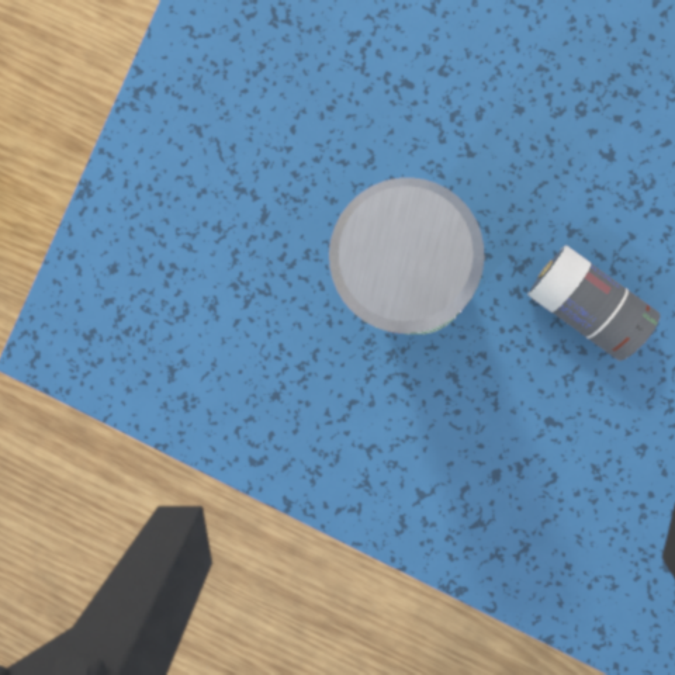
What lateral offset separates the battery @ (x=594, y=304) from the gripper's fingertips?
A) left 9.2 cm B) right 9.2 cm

B

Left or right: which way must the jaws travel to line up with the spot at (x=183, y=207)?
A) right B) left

B

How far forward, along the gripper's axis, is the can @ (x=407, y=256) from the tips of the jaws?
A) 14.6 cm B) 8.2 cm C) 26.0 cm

B

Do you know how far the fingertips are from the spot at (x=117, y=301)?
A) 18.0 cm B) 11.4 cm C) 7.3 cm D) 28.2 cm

D

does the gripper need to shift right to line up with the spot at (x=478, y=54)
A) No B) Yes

B

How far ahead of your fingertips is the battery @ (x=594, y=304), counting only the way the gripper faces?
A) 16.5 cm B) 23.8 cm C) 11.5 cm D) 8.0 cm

A

